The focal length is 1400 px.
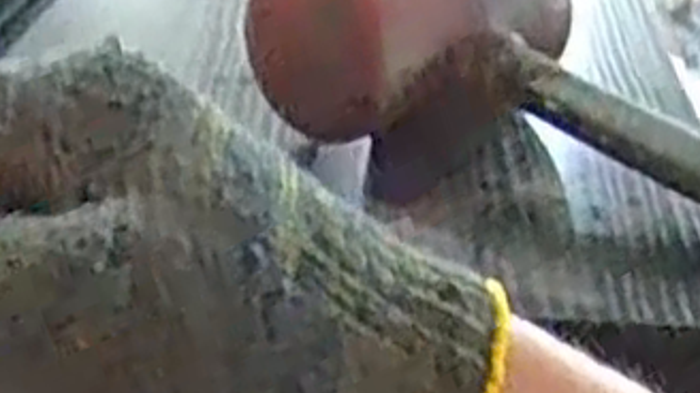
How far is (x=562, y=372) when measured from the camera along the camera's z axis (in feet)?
0.849

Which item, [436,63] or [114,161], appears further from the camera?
[436,63]

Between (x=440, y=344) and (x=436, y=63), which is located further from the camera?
(x=436, y=63)

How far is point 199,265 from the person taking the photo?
0.231m

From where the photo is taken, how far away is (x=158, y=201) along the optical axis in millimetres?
235

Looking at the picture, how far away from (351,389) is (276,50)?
24.9 centimetres

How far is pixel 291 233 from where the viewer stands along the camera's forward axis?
243 millimetres

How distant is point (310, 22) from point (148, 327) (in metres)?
0.247

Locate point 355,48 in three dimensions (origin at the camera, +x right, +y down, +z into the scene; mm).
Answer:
(2, -46, 448)

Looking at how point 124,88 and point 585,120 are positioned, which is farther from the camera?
point 585,120

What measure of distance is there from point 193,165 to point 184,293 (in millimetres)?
25

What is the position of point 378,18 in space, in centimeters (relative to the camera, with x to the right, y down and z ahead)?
(0.9, -5.5, 44.5)

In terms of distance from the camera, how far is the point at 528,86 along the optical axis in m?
0.455

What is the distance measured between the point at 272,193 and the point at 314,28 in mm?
220

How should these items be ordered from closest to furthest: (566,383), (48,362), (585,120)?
(48,362), (566,383), (585,120)

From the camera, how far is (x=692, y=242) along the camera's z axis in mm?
413

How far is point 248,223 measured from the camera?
23.8 centimetres

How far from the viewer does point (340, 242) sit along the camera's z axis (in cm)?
25.2

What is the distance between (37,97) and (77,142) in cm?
1.3

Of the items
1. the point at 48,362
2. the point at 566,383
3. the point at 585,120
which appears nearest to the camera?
the point at 48,362

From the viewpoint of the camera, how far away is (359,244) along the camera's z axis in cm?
25.5

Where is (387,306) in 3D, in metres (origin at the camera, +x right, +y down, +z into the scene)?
(0.007, 0.019, 0.248)
